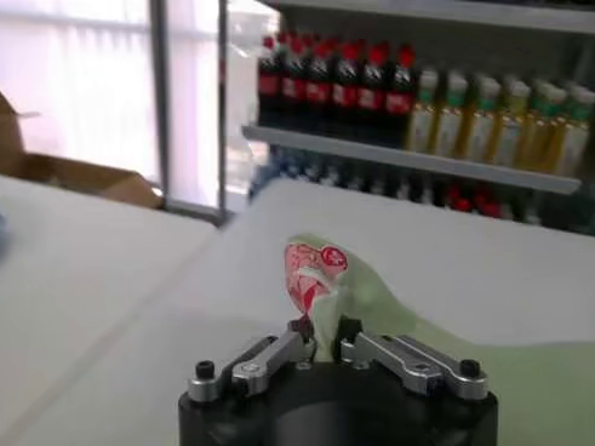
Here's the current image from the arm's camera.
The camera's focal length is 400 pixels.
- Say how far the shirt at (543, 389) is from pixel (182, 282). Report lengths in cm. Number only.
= 31.2
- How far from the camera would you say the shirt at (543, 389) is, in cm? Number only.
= 29.1
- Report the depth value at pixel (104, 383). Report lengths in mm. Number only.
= 271
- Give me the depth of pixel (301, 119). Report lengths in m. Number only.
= 1.109
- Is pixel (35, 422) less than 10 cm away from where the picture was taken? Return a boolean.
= false
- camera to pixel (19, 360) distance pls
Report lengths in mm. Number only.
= 283
